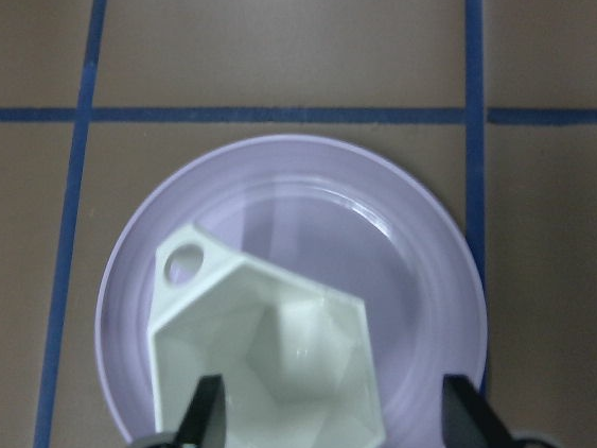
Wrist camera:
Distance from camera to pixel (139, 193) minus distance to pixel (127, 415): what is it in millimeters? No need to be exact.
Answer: From the viewpoint, pixel (139, 193) is farther than pixel (127, 415) by approximately 40 mm.
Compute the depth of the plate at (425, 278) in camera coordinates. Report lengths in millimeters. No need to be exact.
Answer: Along the camera's viewing axis, the plate at (425, 278) is 256 mm out.
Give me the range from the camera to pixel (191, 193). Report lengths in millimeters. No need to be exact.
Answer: Relative to the camera, pixel (191, 193) sits at a depth of 273 mm.
